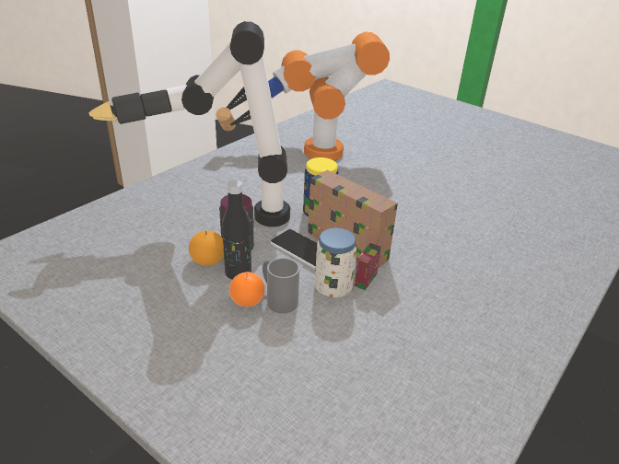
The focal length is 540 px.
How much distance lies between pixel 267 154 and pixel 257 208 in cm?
16.7

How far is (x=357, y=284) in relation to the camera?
1206mm

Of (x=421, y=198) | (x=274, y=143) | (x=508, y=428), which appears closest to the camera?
(x=508, y=428)

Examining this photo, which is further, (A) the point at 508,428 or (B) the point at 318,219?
(B) the point at 318,219

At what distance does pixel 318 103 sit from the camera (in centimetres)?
160.4

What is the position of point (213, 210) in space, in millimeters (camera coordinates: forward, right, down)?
(1449, -256, -58)

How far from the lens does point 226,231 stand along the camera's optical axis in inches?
45.21

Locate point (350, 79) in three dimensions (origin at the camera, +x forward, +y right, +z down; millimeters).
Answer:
(1589, 121, -449)

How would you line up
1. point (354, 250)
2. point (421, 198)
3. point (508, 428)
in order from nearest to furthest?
point (508, 428), point (354, 250), point (421, 198)

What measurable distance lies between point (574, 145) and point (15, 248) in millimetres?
1777

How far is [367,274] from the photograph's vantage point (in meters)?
1.183

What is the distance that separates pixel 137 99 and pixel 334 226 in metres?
0.534

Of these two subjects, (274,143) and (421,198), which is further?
(421,198)

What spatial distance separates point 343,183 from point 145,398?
62.9cm

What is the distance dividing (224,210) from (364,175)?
56.8cm

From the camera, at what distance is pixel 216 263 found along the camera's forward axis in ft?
4.097

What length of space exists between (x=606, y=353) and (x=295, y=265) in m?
1.751

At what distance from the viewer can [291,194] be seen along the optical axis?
1.534 meters

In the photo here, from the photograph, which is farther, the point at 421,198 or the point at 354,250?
the point at 421,198

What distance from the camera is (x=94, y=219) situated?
139.0 cm

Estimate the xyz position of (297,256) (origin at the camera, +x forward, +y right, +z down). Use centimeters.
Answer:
(128.4, -2.7, 5.8)

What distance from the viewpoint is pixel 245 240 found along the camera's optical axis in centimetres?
116.4

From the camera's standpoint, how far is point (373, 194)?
4.043 feet
